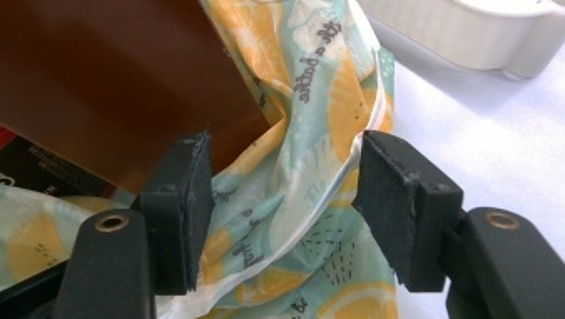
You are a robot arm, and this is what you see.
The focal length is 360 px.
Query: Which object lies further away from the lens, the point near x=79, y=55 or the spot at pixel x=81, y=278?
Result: point near x=79, y=55
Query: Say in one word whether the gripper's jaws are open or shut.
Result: Open
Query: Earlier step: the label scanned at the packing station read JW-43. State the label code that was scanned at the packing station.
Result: The code was JW-43.
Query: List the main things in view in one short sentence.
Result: There are two black gripper jaws, a fruit-print bag, a brown box-like object, a dark item with printed text and a white plastic container on a white surface.
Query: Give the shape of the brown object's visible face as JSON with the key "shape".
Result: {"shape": "rectangular"}
